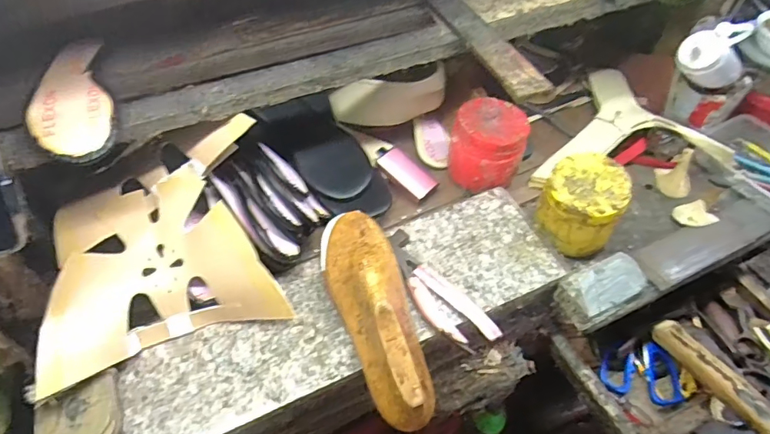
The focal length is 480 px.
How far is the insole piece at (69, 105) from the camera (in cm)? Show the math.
Edges: (74, 42), (74, 158)
Real span: about 12.2 cm
Apparent span = 158 - 42 = 116 px
Depth = focal length * real span / apparent span = 480 * 12.2 / 116 = 50.5 cm
